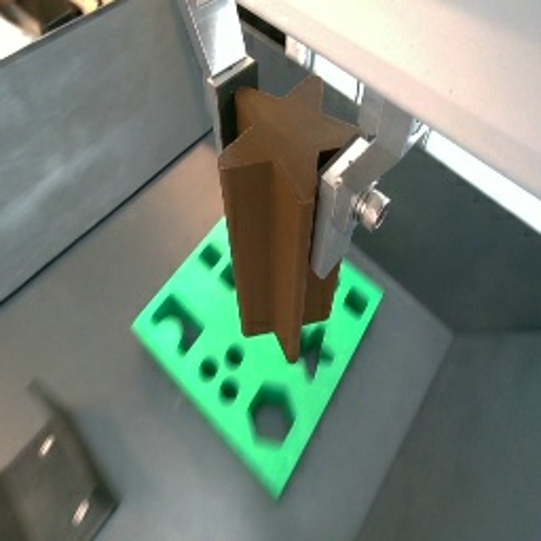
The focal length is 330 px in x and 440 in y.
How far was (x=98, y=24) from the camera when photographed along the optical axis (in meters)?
0.537

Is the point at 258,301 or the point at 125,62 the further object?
the point at 125,62

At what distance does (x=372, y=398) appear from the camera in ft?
1.402

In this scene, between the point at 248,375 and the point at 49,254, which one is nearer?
the point at 248,375

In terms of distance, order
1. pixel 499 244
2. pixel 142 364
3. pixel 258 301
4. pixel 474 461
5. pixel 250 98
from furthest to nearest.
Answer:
pixel 142 364 → pixel 499 244 → pixel 474 461 → pixel 258 301 → pixel 250 98

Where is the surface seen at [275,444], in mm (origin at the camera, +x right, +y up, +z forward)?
(14, -159, 400)

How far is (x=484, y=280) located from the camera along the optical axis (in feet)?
1.334

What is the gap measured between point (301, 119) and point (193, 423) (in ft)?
1.161

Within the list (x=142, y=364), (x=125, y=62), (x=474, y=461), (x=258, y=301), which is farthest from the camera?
(x=125, y=62)

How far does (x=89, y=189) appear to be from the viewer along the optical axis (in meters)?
0.530

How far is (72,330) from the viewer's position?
0.461 m

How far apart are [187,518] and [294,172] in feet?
1.180

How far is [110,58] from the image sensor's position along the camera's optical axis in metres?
0.547

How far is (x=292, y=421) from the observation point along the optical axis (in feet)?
1.232

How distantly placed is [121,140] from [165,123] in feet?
0.270

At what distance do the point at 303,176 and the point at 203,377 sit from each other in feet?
1.084

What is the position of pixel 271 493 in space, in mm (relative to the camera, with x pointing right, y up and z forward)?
(8, -193, 379)

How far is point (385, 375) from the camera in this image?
0.441 metres

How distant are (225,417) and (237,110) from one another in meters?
0.284

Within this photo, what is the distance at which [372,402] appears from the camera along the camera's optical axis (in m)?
0.425

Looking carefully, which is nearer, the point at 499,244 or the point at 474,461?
the point at 474,461

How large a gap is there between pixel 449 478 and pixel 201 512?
267 millimetres

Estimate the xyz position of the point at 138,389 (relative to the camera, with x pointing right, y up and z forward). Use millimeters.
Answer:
(-164, -117, 427)
